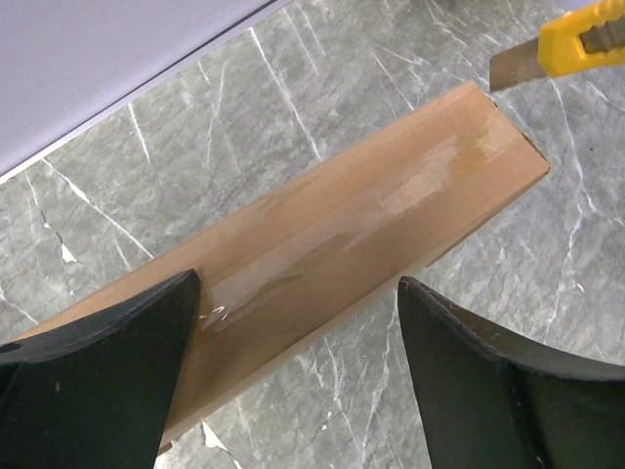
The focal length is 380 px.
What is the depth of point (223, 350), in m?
0.146
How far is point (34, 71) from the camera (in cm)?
30.1
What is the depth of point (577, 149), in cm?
41.2
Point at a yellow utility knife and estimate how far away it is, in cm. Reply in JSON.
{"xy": [584, 39], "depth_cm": 14.0}
